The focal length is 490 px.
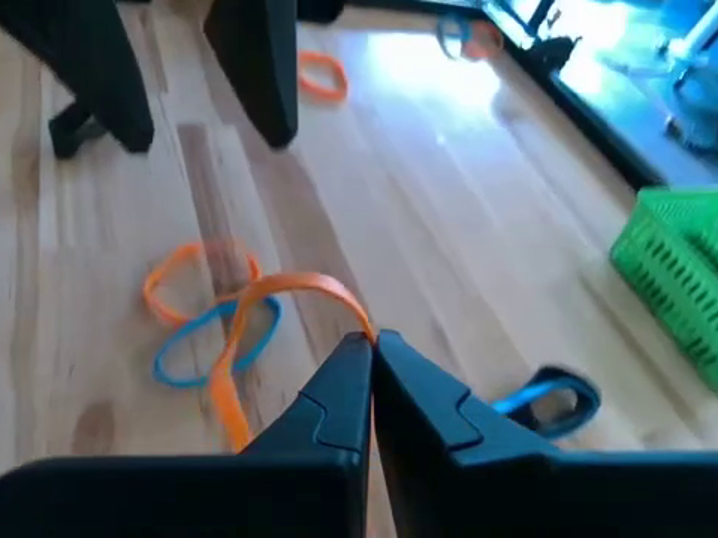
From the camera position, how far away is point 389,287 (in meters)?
0.311

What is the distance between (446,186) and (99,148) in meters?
0.257

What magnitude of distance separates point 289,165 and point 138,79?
24.3 cm

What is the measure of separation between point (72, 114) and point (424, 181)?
0.833ft

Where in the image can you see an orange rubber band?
(284, 287)

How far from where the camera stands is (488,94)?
51.6cm

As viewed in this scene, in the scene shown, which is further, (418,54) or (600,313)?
(418,54)

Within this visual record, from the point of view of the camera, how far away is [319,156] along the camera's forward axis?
371 mm

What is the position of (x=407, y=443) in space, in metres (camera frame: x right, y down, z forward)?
(0.007, 0.026, 0.073)

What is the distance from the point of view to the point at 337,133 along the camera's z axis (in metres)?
0.396

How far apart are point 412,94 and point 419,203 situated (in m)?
0.155

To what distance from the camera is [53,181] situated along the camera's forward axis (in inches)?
11.08

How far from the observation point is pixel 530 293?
34.7cm

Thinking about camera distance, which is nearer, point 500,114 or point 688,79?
point 500,114

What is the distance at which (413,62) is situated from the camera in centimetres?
51.5

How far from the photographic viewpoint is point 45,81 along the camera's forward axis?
0.334m

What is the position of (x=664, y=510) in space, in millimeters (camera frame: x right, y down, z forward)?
(22, 18, 36)
